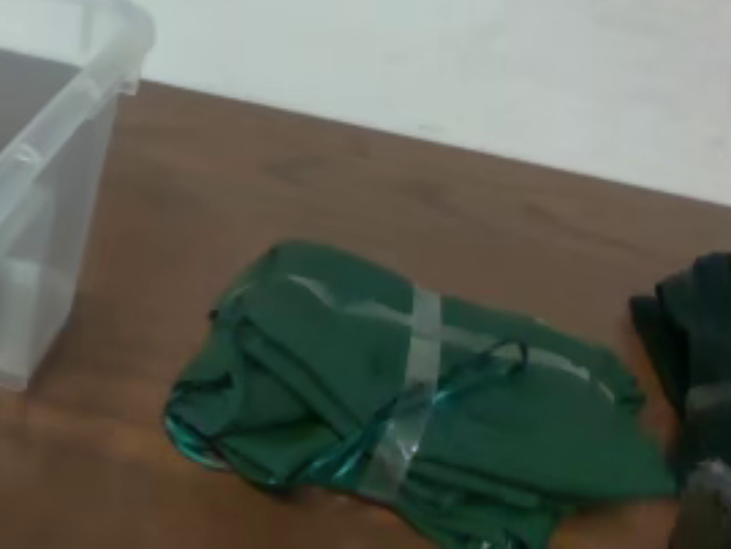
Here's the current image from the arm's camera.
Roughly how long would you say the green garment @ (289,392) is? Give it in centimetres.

16.8 cm

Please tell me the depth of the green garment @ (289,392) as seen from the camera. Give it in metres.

0.316 m

